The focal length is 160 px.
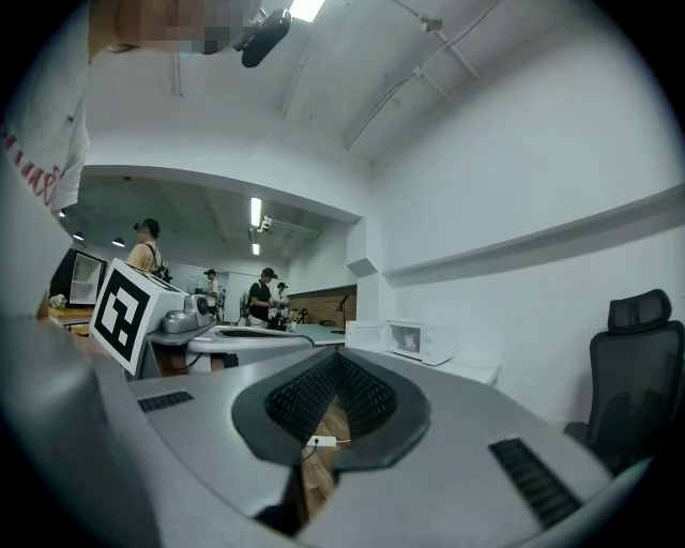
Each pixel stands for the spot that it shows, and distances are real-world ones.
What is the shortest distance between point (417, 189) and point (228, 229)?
19.138ft

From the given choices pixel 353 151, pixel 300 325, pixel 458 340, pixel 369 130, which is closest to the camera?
pixel 458 340

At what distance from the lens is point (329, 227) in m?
3.48

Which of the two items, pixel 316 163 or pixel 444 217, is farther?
pixel 316 163

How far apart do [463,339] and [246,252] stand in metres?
6.82

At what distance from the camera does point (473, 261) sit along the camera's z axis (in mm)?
1002

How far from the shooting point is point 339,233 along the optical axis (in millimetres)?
2939

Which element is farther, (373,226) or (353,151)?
(353,151)

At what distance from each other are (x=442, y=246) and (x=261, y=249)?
246.49 inches

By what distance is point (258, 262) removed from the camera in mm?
5968

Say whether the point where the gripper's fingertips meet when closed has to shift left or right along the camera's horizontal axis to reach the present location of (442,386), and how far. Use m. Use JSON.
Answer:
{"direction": "right", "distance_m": 0.052}

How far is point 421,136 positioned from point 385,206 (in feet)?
2.92

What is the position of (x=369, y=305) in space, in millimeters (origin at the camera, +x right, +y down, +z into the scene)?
(319, 416, 1736)

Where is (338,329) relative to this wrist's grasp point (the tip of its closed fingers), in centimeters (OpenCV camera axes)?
(-2.9, 94.9, 242.9)

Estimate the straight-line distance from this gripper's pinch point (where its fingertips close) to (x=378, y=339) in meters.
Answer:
1.22

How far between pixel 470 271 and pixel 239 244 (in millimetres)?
6944

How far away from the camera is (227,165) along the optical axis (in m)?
1.22

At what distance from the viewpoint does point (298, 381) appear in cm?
6.9

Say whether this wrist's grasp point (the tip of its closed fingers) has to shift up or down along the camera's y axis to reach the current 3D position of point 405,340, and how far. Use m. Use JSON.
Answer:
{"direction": "down", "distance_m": 0.514}

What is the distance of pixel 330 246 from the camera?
323.4cm

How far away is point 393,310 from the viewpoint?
1.66 meters

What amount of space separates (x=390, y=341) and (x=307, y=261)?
365.5cm

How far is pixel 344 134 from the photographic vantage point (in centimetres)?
191.5

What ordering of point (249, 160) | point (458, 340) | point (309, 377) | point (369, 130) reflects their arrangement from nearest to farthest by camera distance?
point (309, 377), point (458, 340), point (249, 160), point (369, 130)

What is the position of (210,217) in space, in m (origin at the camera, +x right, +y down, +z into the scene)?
(-4.088, -1.572, 4.116)

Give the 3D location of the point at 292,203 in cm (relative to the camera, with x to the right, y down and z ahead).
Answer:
(-52.7, -70.2, 165.7)

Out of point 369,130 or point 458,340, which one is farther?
point 369,130
